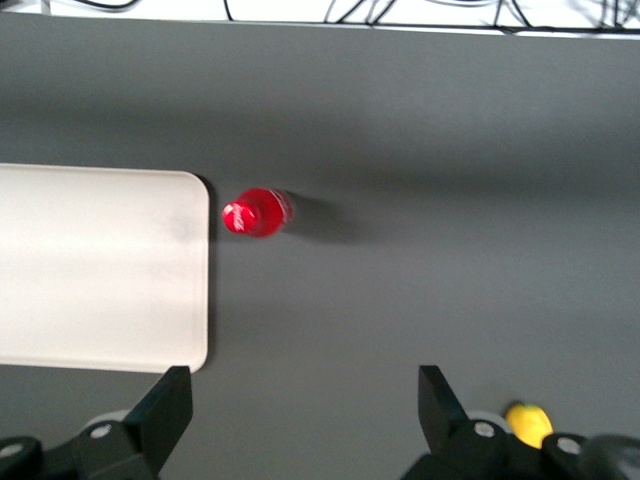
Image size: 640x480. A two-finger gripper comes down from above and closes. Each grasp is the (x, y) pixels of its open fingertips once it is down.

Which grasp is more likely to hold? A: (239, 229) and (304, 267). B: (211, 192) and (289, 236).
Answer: B

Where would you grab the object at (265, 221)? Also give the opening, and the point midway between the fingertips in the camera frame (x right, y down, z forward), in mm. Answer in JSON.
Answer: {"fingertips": [[251, 185], [264, 245]], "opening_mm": 55, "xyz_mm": [-60, -22, 344]}

